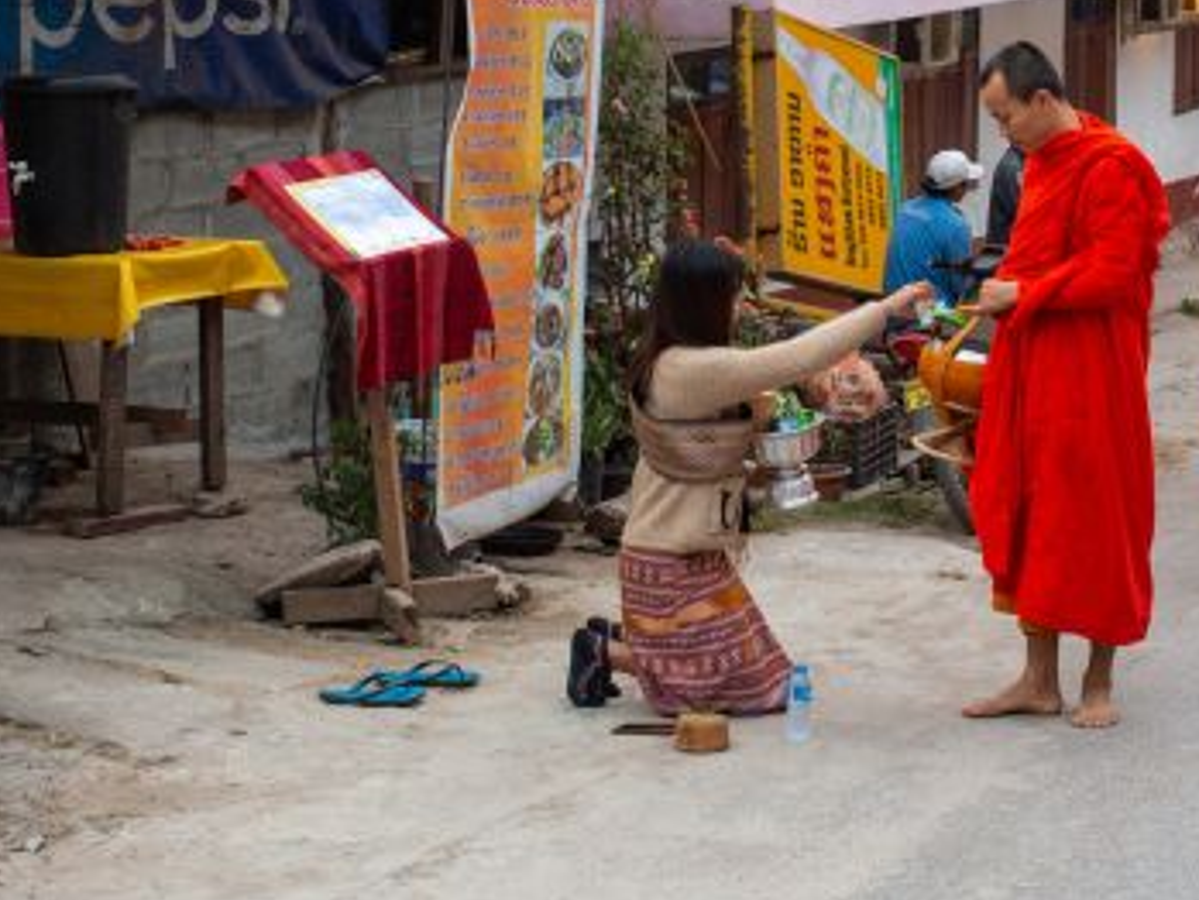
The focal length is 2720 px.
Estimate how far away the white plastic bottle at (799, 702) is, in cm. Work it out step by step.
Edge pixels: (803, 664), (796, 741)
Real span ≈ 20.9 cm
Span in pixels = √((803 − 796)² + (741 − 664)²) = 77 px
Depth = focal length × real span ÷ span in pixels = 2720 × 20.9 ÷ 77 = 738.3 cm
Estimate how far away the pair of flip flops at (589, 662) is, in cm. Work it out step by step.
Edge pixels: (591, 616), (593, 709)
Real span ≈ 25.5 cm
Span in pixels = √((593 − 591)² + (709 − 616)²) = 93 px
Depth = focal length × real span ÷ span in pixels = 2720 × 25.5 ÷ 93 = 745.8 cm
